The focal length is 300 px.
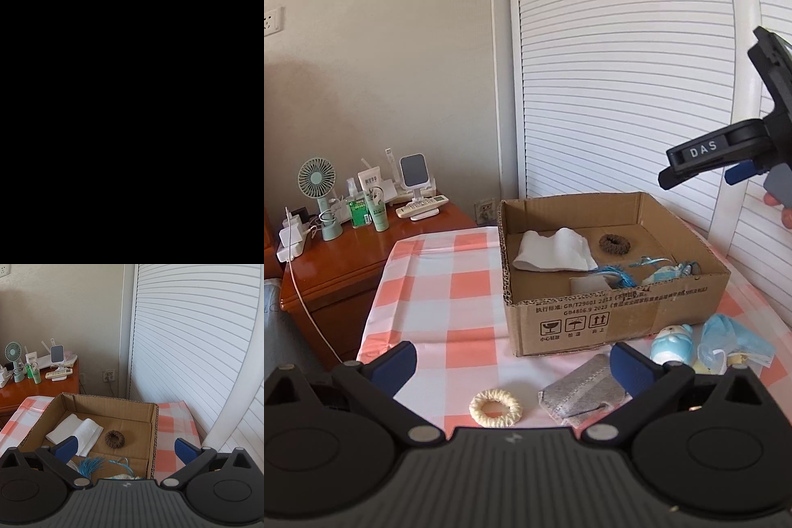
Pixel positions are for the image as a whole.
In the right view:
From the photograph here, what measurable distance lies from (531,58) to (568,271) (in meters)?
0.772

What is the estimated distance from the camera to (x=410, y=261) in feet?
1.510

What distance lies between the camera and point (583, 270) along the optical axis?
0.390m

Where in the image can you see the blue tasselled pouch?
[659,276]

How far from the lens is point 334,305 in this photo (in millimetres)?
538

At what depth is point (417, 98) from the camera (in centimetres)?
79.9

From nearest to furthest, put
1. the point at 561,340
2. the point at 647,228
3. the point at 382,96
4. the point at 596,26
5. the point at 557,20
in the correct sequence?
the point at 561,340, the point at 647,228, the point at 596,26, the point at 557,20, the point at 382,96

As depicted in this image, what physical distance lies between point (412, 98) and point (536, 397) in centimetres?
90.4

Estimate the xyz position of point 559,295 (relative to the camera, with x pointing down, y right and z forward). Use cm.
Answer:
(3.8, 3.7, 36.4)

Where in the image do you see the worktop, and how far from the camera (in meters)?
(452, 309), 0.373 meters

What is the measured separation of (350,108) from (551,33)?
2.049ft

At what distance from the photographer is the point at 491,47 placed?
2.712 feet

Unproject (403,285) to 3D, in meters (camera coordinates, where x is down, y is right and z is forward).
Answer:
(0.030, -0.178, 0.410)

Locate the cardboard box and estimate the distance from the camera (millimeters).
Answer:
(614,321), 294 millimeters

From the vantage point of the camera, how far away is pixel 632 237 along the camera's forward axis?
1.580 feet

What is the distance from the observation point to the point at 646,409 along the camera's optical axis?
65mm

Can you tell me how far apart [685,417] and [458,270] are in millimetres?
409

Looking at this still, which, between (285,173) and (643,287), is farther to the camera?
(285,173)

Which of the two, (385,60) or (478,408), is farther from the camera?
(385,60)

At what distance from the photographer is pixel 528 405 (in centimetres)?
26.3
